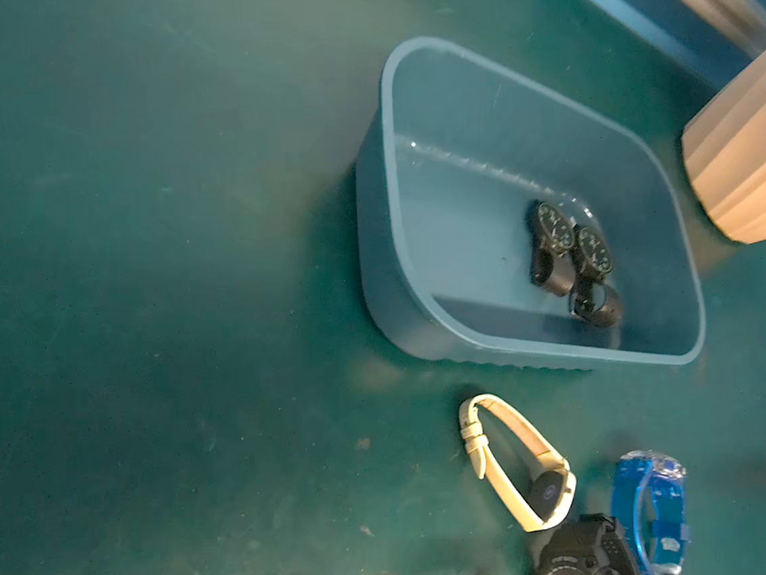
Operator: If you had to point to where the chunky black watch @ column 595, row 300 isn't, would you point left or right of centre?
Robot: left
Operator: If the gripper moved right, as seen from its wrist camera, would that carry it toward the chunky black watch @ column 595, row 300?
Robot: yes
